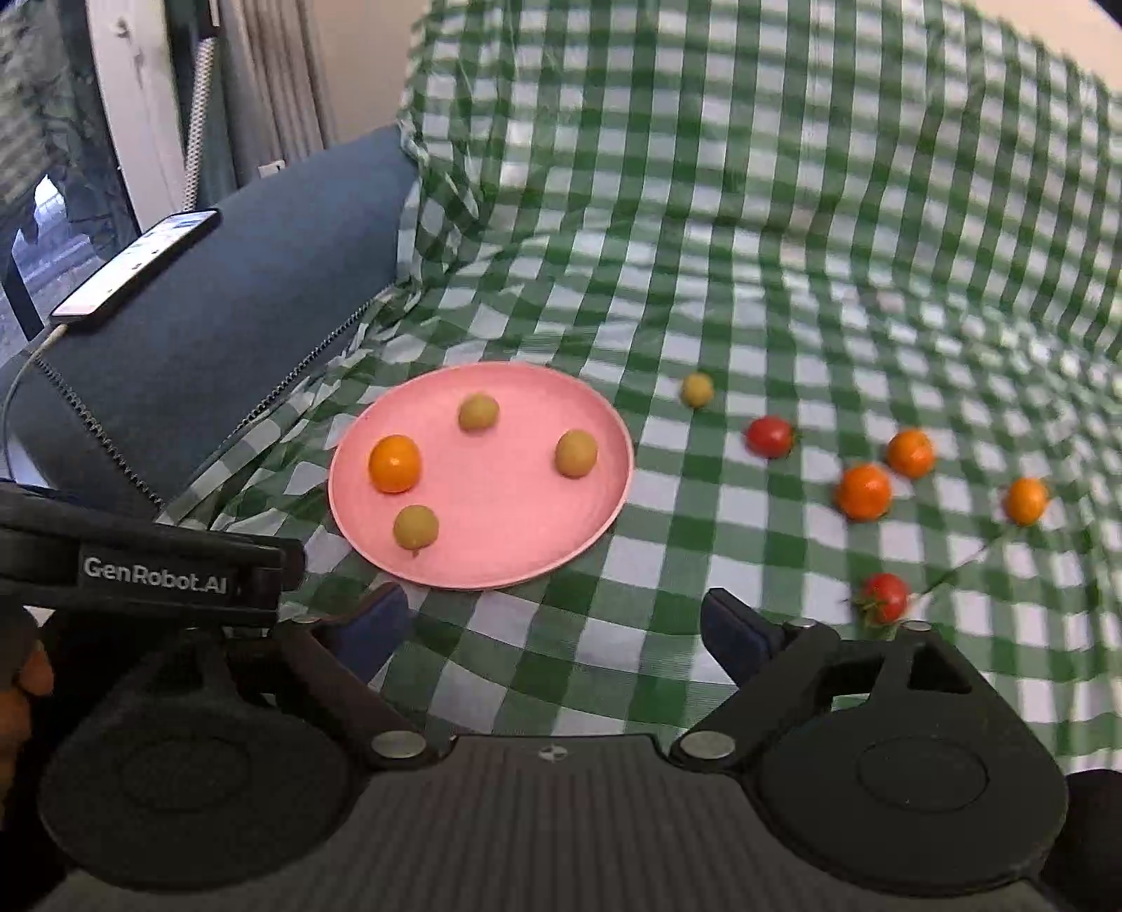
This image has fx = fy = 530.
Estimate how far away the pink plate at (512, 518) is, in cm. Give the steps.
Actual size ~ 20.0 cm
Edge pixels: (329, 500), (633, 452)
Size in the image = sqrt((633 - 329)**2 + (500 - 452)**2) = 308 px
Depth = focal length * actual size / size in the image = 530 * 20.0 / 308 = 34.4 cm
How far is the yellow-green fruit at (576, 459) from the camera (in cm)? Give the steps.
Actual size ~ 3.2 cm
Edge pixels: (576, 429), (576, 478)
Size in the image = 478 - 429 = 49 px
Depth = focal length * actual size / size in the image = 530 * 3.2 / 49 = 34.6 cm
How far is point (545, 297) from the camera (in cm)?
51.7
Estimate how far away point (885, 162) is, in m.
0.47
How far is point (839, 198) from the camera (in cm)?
51.5
